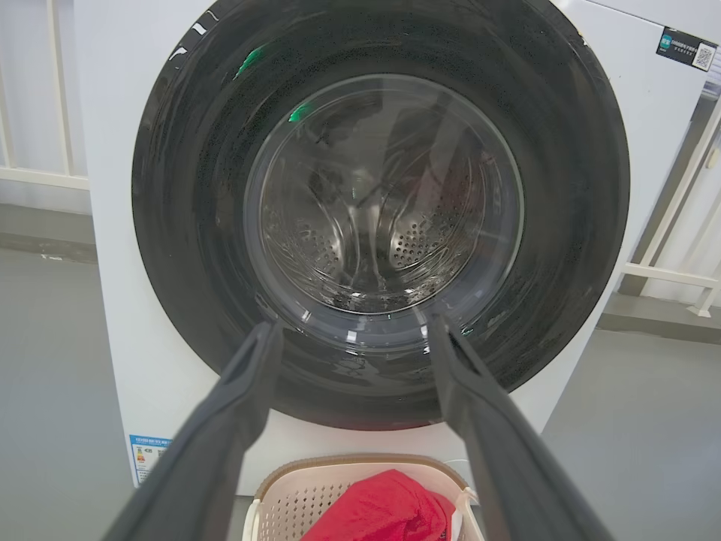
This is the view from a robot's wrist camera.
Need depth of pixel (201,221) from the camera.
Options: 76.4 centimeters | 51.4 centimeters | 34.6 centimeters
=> 34.6 centimeters
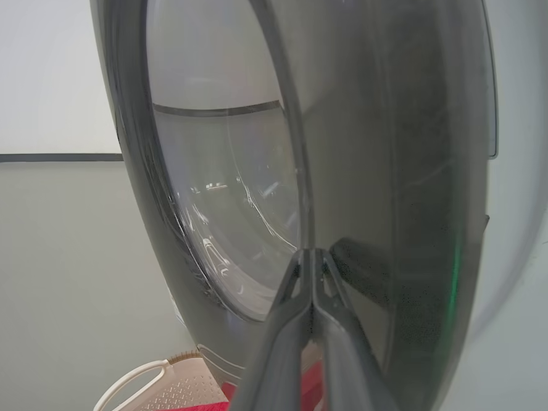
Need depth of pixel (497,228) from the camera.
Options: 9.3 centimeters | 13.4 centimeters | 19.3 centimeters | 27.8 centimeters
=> 13.4 centimeters
